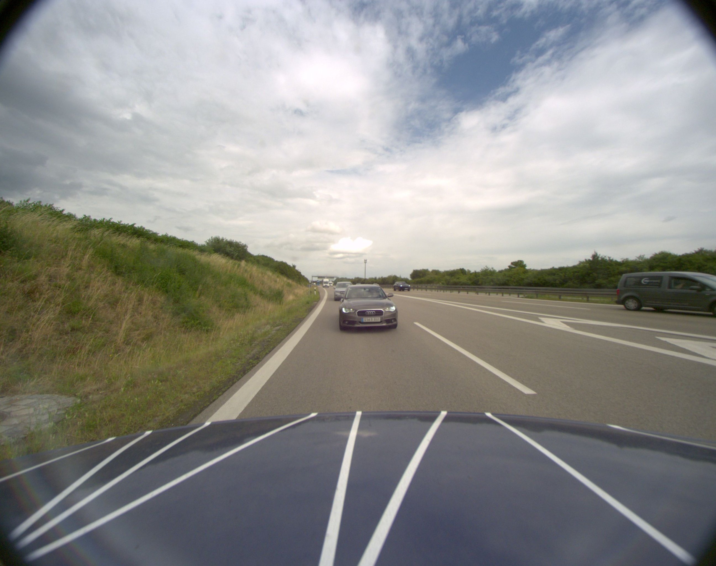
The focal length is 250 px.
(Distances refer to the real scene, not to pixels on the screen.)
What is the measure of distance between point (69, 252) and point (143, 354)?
6.10 meters

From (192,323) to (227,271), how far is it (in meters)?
12.1

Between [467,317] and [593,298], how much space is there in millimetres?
7781

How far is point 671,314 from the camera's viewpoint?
11.2 metres

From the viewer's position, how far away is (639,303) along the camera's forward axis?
37.3ft

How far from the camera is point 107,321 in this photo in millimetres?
7207

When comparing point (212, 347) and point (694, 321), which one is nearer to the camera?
point (212, 347)

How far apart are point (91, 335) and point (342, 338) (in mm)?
6498

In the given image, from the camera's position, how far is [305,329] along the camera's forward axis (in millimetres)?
9193

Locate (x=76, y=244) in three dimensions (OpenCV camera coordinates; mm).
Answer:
(-11282, -1647, 10026)

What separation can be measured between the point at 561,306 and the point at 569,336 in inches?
410

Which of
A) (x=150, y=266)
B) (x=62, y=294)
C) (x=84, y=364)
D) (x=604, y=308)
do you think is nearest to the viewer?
(x=84, y=364)

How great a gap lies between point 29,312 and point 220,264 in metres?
18.2

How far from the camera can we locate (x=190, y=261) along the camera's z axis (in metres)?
15.9

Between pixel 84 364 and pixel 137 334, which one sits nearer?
pixel 84 364

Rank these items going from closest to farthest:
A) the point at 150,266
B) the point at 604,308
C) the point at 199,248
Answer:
the point at 150,266 → the point at 604,308 → the point at 199,248

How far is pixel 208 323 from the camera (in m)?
9.57

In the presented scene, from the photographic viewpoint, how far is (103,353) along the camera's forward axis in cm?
608

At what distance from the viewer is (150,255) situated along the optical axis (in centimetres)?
1325

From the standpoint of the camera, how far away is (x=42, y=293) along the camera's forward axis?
6535 mm

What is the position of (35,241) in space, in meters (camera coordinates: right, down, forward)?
(-10.19, -1.38, 7.90)

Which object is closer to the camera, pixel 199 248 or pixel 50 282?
pixel 50 282

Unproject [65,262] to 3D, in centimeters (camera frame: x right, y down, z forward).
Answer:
(-945, -74, 809)
